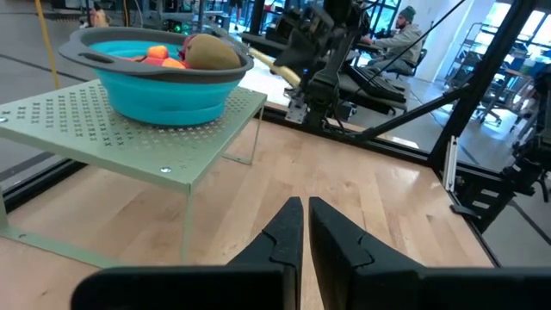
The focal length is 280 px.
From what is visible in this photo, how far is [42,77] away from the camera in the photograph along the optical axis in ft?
8.685

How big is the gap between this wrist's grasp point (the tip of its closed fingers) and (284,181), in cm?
45.5

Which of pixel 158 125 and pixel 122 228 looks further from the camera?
pixel 122 228

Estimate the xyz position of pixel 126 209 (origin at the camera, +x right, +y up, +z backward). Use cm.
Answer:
(-22.1, -7.6, -40.3)

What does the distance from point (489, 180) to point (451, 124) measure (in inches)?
8.12

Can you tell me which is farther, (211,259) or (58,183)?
(58,183)

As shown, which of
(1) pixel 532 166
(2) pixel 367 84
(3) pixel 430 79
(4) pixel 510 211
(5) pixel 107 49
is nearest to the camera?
(5) pixel 107 49

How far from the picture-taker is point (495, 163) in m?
2.999

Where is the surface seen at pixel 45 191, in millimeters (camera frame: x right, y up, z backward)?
(-335, -49, -396)

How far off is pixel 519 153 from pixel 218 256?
862mm

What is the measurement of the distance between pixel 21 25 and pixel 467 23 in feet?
21.195

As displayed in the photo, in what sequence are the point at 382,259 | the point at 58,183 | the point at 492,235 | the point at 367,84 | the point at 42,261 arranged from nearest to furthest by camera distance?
the point at 382,259 < the point at 42,261 < the point at 58,183 < the point at 367,84 < the point at 492,235

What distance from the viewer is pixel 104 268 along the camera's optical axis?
0.319 metres

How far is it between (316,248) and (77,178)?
47.4cm

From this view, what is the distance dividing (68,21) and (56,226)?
5235 mm

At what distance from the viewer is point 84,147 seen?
0.848 ft

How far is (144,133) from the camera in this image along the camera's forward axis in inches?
11.93

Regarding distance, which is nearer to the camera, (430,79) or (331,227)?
(331,227)

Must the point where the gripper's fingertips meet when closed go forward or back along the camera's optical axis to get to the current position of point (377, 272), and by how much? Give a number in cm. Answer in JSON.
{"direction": "back", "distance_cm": 5.7}

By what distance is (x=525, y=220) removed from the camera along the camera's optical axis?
2.497 m

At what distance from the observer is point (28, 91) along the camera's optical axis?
236.2 centimetres

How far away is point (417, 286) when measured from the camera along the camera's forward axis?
0.037 m

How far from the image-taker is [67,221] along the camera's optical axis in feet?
1.188

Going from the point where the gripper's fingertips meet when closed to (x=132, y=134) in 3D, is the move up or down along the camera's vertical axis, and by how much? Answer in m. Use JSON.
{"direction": "up", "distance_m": 0.044}

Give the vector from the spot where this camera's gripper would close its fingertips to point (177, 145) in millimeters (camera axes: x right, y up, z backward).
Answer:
(-116, 32, -186)

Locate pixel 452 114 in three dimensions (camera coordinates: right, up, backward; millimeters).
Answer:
(466, 114, -738)

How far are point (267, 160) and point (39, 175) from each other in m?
0.392
